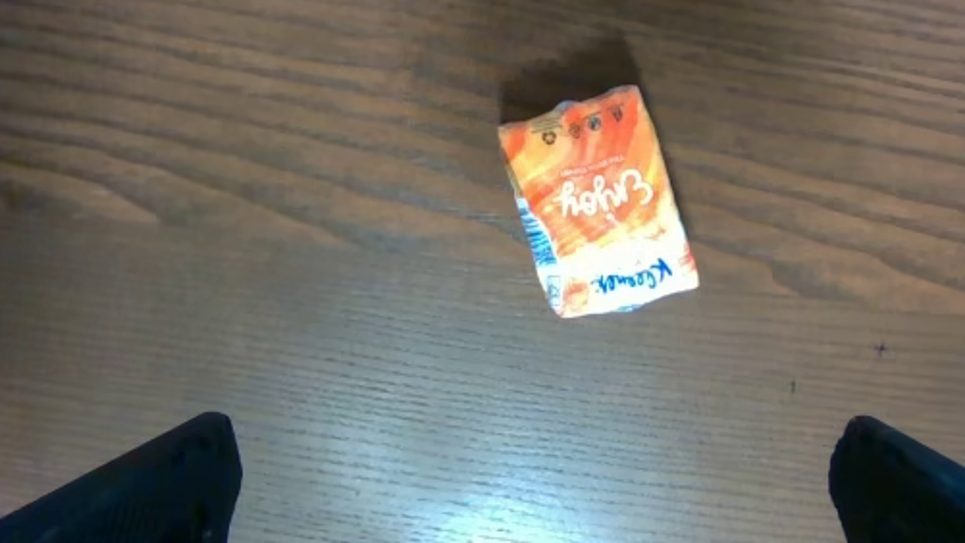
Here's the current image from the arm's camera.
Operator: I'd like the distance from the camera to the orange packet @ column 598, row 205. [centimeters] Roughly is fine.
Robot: About 21 centimeters.
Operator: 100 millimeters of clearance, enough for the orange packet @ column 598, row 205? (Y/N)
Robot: Y.
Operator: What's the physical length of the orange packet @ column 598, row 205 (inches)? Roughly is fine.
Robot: About 3 inches.
